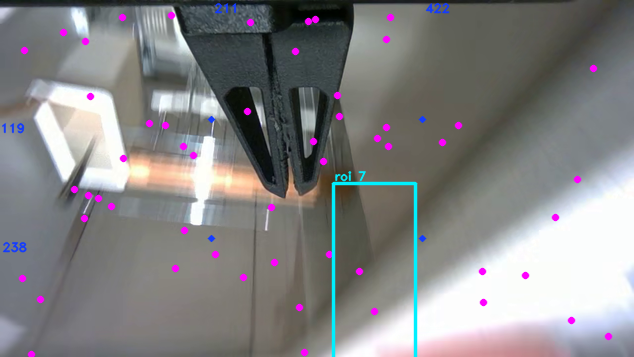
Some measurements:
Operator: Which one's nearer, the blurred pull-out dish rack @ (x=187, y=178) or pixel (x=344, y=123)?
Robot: pixel (x=344, y=123)
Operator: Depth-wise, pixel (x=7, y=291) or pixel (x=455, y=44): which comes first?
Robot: pixel (x=455, y=44)
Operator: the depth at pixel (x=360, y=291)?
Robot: about 27.5 centimeters
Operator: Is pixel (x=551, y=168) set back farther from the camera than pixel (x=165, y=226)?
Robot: no
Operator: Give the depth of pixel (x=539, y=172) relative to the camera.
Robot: about 11.9 centimeters
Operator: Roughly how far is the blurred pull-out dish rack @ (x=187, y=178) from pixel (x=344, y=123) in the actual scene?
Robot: about 25.5 centimeters
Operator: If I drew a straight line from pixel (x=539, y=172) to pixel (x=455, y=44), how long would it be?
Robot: about 12.4 centimeters
